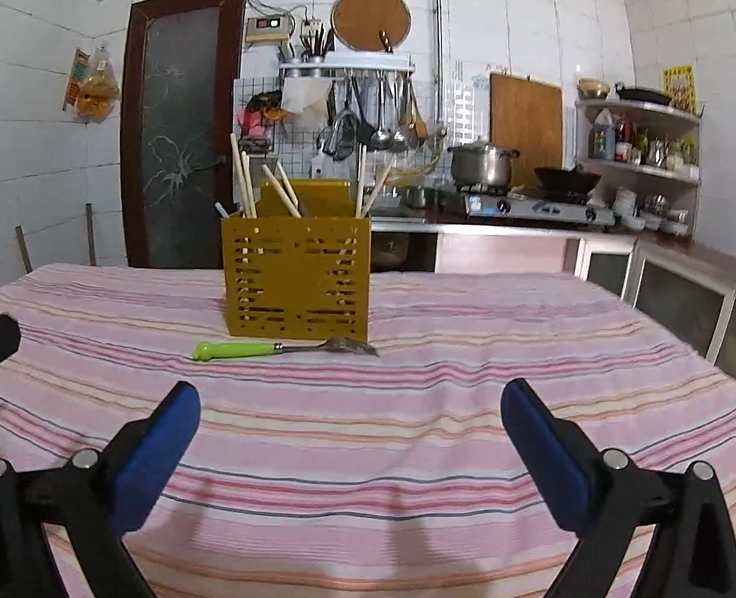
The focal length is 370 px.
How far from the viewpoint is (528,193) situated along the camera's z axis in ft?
4.702

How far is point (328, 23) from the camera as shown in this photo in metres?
1.321

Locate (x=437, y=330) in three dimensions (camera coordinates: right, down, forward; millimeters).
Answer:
(77, 35, 401)

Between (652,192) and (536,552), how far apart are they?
7.014 ft

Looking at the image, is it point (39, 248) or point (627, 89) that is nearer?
point (39, 248)

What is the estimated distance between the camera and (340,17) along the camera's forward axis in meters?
1.306

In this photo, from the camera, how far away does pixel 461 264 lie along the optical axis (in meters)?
1.215

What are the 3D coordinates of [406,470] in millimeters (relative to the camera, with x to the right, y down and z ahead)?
(25, 107, 212)

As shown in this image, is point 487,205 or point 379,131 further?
point 379,131

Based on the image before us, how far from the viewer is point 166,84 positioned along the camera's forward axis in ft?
4.458

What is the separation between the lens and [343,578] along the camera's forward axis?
0.139 m

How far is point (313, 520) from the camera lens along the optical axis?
6.83 inches

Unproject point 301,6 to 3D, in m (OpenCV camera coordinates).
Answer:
(-0.290, -1.341, 1.278)

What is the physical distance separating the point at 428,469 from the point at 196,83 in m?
1.815

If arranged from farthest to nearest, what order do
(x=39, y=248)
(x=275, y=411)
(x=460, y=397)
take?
(x=39, y=248), (x=460, y=397), (x=275, y=411)

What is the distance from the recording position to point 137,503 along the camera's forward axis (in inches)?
2.40

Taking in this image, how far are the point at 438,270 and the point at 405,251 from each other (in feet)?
0.451

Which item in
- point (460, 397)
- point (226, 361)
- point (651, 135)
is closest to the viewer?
point (460, 397)

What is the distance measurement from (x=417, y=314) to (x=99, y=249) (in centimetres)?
190.5

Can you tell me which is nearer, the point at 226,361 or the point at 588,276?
the point at 226,361

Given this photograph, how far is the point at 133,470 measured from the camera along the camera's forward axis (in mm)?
63

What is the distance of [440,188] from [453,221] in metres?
0.446

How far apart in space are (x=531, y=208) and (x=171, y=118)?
1.640m
